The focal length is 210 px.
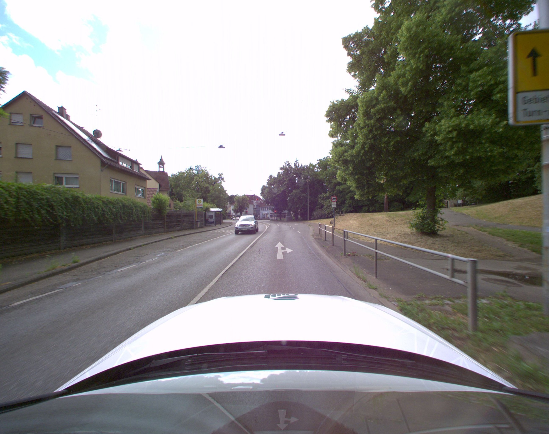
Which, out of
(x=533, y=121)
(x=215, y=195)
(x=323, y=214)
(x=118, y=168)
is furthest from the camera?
(x=323, y=214)

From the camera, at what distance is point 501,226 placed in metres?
12.7

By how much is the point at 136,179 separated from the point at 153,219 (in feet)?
46.6

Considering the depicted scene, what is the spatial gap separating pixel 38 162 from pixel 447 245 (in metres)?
31.3

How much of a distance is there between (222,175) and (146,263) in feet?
151

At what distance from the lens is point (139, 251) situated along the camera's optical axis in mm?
9120

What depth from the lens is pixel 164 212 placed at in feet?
55.7

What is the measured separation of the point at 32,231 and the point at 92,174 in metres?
15.5

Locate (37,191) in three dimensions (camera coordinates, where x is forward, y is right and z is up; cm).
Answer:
(738, -865, 86)

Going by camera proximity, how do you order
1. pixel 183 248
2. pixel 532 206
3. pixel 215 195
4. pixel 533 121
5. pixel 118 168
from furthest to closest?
pixel 215 195 → pixel 118 168 → pixel 532 206 → pixel 183 248 → pixel 533 121

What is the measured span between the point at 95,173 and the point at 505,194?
44878mm

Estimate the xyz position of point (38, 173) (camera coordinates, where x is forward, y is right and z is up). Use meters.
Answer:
(18.70, -21.83, 3.78)

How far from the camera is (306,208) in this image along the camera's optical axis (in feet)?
168

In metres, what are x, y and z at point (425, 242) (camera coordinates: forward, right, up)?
(9.40, 6.73, -1.22)

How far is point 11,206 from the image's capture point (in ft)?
20.4

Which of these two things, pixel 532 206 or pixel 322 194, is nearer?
pixel 532 206

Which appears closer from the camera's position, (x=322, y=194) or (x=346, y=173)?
(x=346, y=173)

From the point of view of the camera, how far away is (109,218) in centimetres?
1069

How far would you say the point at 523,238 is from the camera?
933 centimetres

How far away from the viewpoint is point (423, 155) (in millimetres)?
8578

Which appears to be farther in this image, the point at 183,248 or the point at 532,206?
the point at 532,206

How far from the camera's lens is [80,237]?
9.44m

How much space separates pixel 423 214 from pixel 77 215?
55.3ft
